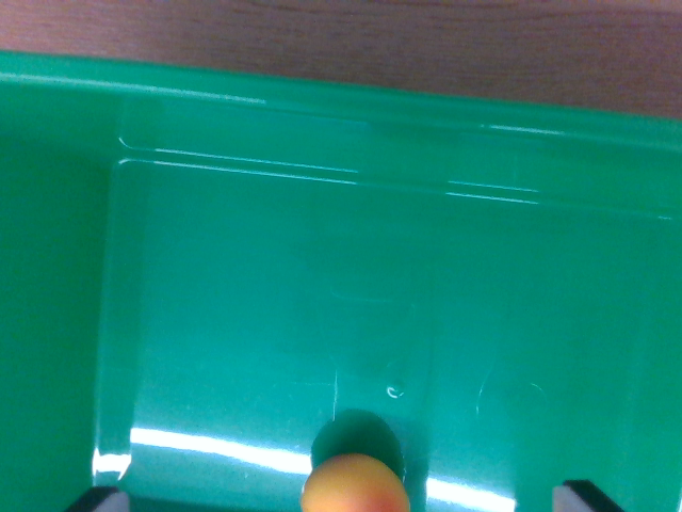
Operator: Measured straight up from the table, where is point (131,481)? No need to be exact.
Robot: 0 mm
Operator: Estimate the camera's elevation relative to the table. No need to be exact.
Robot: 367 mm
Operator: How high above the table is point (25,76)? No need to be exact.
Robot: 126 mm
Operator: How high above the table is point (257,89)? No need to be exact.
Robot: 130 mm
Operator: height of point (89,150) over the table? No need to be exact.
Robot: 26 mm
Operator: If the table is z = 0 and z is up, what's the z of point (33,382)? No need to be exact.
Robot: 55 mm
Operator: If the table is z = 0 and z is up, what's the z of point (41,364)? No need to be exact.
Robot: 50 mm
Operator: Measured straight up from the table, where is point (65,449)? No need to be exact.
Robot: 25 mm
